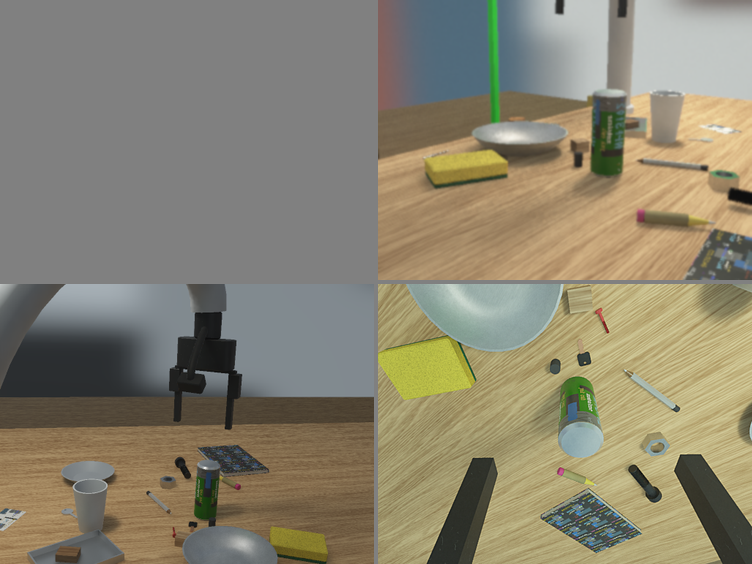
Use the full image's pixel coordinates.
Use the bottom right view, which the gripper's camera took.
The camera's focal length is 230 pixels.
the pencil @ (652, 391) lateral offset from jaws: right by 5.1 inches
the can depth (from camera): 10.2 inches
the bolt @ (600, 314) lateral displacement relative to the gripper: right by 1.5 inches
